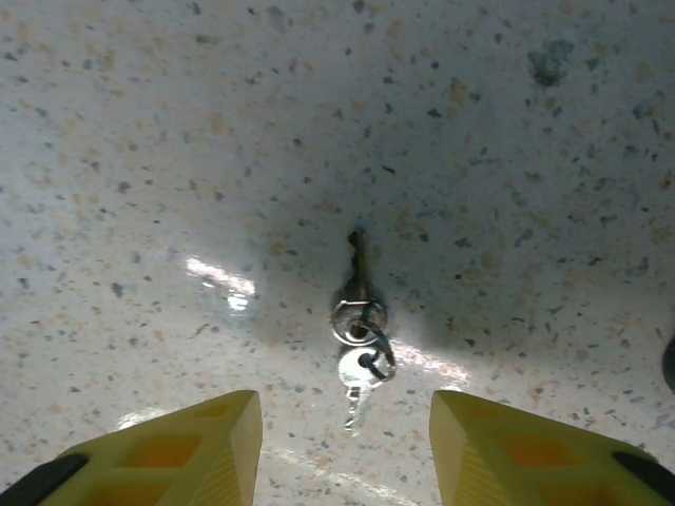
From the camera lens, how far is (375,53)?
0.085m

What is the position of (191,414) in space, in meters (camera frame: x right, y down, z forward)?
(-0.028, 0.030, 0.078)

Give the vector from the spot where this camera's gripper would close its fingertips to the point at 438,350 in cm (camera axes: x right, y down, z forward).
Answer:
(2.4, -1.0, 1.4)

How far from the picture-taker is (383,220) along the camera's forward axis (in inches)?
3.82

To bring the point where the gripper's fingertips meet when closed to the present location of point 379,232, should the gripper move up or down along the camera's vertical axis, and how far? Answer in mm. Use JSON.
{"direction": "up", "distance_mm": 40}

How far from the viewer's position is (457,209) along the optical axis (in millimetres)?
94

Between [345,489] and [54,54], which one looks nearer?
[54,54]

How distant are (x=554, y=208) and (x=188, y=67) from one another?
87 millimetres

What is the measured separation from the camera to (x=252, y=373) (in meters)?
0.116

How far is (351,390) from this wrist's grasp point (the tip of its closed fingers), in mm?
21

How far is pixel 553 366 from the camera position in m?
0.105

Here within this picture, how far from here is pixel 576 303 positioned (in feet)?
0.323

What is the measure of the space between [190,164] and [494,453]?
0.086 meters

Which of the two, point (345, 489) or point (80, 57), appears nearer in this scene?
point (80, 57)

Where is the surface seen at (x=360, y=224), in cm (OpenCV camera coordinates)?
(0.5, -0.8, 9.8)

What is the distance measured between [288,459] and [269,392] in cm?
2.5

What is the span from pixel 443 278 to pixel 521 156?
3.3cm

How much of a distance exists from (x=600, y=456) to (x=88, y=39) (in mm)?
127

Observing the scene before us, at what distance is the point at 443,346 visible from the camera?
10.6cm

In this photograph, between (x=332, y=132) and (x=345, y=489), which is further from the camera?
(x=345, y=489)

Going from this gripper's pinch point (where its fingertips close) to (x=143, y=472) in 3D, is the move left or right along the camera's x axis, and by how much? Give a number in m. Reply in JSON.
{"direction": "left", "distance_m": 0.030}

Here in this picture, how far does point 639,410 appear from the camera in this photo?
106mm

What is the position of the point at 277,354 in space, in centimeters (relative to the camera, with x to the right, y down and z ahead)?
(-1.7, 2.7, 11.3)

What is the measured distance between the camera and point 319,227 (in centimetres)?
9.9

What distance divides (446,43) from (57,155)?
0.310ft
